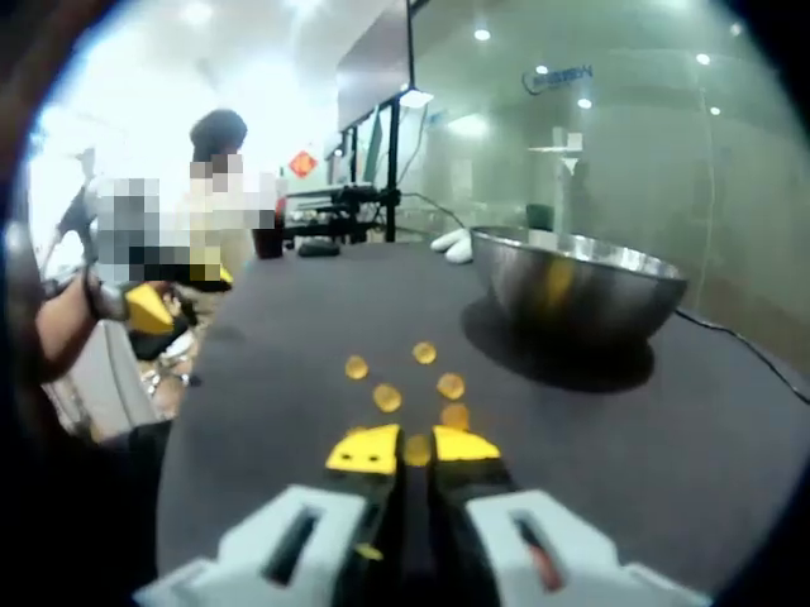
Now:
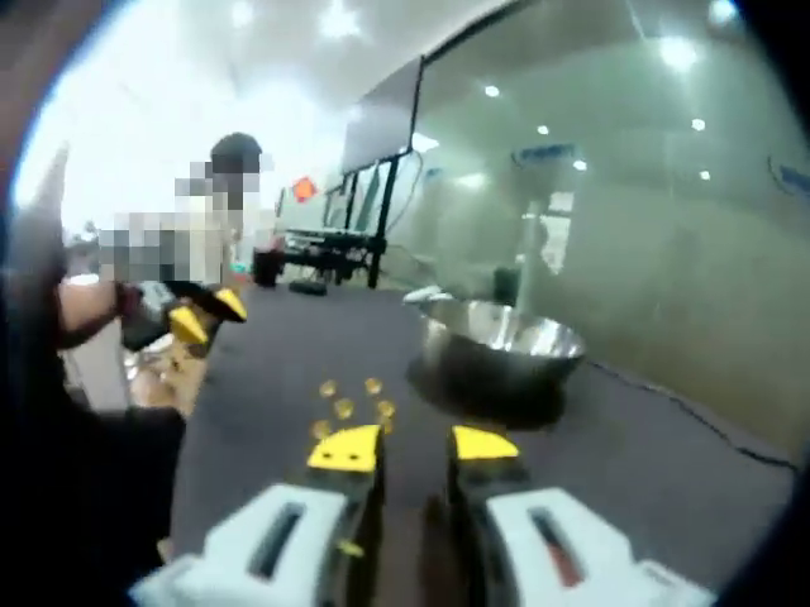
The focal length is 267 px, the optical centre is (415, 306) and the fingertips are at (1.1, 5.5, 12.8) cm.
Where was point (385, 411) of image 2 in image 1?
[451, 392]
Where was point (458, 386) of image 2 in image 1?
[538, 335]
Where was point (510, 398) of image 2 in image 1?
[601, 344]
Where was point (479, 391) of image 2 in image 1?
[563, 338]
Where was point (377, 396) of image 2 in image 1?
[433, 367]
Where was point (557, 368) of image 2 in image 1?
[670, 298]
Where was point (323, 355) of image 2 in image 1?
[349, 327]
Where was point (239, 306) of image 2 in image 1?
[230, 279]
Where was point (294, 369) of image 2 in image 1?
[315, 349]
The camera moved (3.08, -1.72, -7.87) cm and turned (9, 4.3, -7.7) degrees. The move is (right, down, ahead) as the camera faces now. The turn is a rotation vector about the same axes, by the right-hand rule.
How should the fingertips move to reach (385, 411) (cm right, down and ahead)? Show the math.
Same point in image 1: (451, 392)
Lens distortion: too large to triangulate
Depth by eye ≈ 23.6 cm
Right of the camera ≈ -2.9 cm
Down from the camera ≈ 9.9 cm
Offset = (right, down, depth) − fingertips = (-2.9, 9.9, 23.6) − (1.1, 5.5, 12.8) = (-4.0, 4.4, 10.8) cm
Is that point where the fingertips would close? no
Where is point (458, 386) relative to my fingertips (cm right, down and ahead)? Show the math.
Same point in image 1: (538, 335)
Lens distortion: too large to triangulate
Depth by eye ≈ 25.7 cm
Right of the camera ≈ 4.3 cm
Down from the camera ≈ 8.0 cm
Offset = (right, down, depth) − fingertips = (4.3, 8.0, 25.7) − (1.1, 5.5, 12.8) = (3.2, 2.5, 12.9) cm
Is that point where the fingertips would close? no
